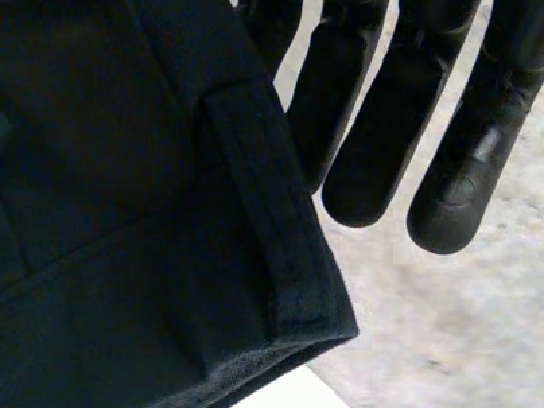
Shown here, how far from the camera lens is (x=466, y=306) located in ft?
1.792

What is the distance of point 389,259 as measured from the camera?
1.858 ft

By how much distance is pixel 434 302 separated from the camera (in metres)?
0.556

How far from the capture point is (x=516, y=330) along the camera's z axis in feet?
1.750

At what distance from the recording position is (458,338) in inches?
21.70

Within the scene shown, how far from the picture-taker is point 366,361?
1.910ft

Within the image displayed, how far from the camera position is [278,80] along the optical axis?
590 mm

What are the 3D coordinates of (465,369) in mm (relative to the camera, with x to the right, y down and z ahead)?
(206, 177, 551)

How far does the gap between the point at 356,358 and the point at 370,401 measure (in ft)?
0.172

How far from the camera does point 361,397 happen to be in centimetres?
58.7

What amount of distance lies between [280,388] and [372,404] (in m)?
0.127

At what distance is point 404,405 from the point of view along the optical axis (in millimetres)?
573

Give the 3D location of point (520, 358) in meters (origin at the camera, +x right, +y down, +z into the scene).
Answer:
(0.258, 0.161, 0.534)

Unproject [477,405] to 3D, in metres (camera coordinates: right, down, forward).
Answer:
(0.220, 0.217, 0.550)
